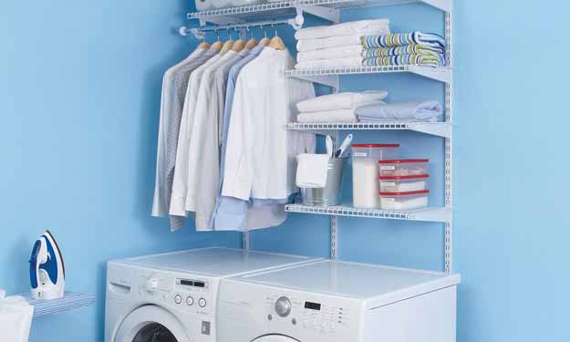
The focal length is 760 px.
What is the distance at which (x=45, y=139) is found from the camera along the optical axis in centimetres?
301

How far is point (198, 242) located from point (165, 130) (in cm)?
67

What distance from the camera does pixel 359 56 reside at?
2938 millimetres

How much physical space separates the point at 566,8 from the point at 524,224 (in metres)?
0.81

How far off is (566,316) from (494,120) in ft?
2.54

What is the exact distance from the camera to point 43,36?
3.00 m

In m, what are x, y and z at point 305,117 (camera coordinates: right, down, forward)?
(0.09, -0.22, 3.12)

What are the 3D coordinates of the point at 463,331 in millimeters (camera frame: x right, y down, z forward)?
(709, 636, 3010)

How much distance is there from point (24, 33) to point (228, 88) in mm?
815

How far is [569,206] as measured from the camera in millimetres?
2756

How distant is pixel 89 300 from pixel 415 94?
1.54 m

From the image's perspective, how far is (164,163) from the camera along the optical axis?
3.31 meters

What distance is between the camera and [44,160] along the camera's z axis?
3.02 metres

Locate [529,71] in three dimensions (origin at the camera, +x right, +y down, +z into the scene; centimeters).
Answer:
(91, -37, 284)

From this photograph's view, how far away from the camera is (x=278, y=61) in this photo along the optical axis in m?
3.19

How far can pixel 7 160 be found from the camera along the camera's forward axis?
9.45 feet

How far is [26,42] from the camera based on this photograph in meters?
2.94

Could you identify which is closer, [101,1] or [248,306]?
[248,306]

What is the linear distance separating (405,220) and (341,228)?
1.04 ft

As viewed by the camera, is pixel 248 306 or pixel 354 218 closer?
pixel 248 306

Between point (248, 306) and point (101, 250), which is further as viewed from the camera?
point (101, 250)
